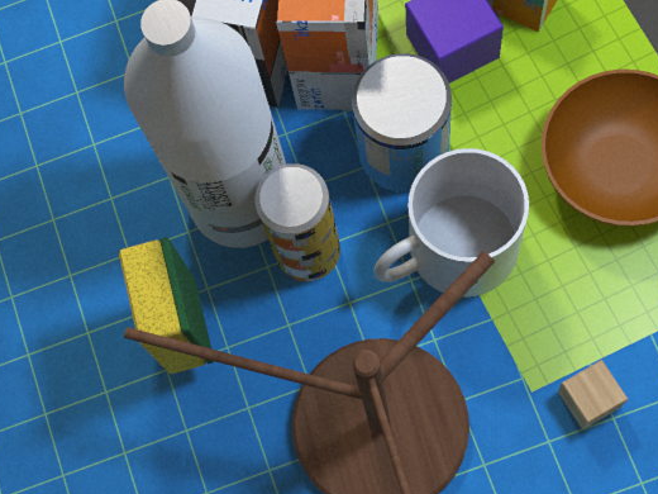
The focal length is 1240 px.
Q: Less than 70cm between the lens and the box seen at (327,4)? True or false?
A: False
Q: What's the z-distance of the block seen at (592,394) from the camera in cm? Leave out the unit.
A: 92.7
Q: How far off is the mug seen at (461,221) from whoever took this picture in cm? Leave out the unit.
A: 100.6
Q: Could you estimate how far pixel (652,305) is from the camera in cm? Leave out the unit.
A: 97.9
